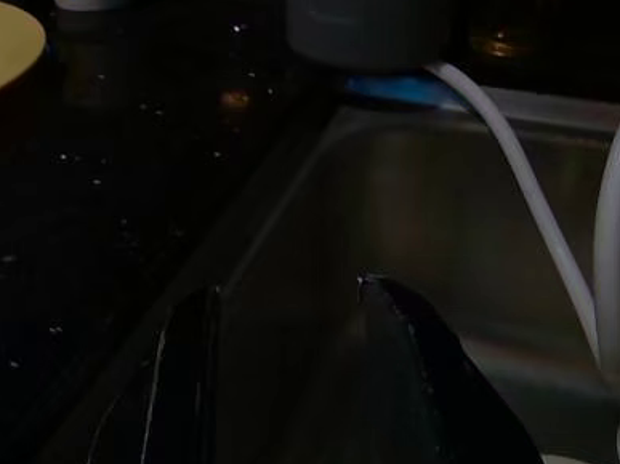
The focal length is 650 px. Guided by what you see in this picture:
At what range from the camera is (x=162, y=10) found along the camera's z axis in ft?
1.60

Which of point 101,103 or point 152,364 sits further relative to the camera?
point 101,103

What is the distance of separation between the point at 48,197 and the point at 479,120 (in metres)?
0.27

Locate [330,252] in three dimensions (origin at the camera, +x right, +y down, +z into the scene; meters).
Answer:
(0.011, 0.011, 0.384)

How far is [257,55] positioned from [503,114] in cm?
16.0

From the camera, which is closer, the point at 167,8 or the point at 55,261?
the point at 55,261

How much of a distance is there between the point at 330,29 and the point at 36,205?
214mm

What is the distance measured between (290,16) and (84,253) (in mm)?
244

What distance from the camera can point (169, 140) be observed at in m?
0.32

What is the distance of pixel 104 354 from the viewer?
0.20 metres

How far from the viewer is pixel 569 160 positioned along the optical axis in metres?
0.41

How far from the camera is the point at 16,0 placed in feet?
1.59

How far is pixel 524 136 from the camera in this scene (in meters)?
0.41

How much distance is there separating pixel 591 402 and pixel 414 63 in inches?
9.70

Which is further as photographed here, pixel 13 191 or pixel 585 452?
pixel 585 452

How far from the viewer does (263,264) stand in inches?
11.95

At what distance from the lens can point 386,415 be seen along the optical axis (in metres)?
0.09

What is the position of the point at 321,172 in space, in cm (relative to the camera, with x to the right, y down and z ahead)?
(0.6, -3.6, 37.2)

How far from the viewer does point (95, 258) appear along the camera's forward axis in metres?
0.23

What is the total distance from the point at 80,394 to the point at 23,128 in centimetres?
18.3

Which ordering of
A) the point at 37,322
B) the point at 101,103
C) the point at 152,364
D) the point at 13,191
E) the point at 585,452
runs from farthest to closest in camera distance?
the point at 585,452 > the point at 101,103 > the point at 13,191 > the point at 37,322 > the point at 152,364

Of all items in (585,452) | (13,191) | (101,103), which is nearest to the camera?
(13,191)

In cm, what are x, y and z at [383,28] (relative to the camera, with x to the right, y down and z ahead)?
(4.3, -12.2, 38.2)
